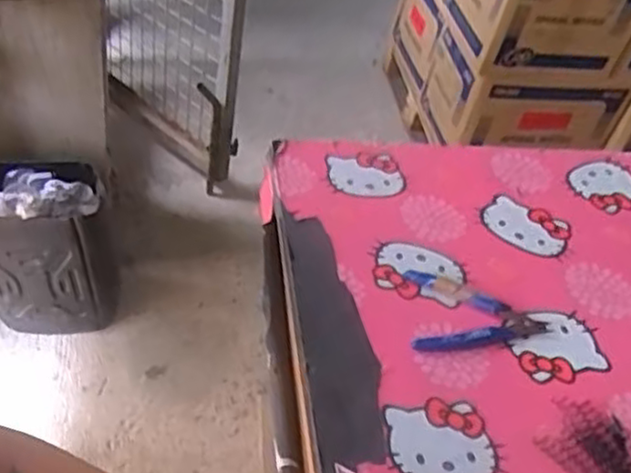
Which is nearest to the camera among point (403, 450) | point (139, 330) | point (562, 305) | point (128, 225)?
point (403, 450)

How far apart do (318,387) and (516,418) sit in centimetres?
15.3

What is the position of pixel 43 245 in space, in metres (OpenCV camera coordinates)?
(-0.570, 0.017, 1.396)

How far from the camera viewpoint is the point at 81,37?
1441 mm

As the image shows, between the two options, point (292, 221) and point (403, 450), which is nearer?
point (403, 450)

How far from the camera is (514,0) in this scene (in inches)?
76.42

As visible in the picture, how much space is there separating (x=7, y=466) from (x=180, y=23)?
190.6 centimetres

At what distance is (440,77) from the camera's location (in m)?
2.334

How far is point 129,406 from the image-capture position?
155.3 centimetres

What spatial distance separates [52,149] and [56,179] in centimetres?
18.0

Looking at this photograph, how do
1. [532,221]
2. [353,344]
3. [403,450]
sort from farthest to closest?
[532,221] > [353,344] > [403,450]

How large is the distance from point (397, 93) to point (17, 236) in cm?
175.7

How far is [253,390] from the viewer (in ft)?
5.269

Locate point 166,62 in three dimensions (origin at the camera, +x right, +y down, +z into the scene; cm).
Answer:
(-52.2, -59.2, 242.2)

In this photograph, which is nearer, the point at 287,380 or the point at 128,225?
the point at 287,380

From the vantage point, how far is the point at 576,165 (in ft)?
2.807

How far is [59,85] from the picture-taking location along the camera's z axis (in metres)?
1.535

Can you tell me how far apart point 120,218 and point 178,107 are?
0.452 m

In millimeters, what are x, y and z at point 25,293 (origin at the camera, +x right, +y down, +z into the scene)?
(-655, 125, 1493)

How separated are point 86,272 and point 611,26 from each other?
148.8 cm

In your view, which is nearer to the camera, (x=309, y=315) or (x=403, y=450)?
(x=403, y=450)

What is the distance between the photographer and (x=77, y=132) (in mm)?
1616

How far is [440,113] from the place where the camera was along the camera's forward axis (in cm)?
235.2
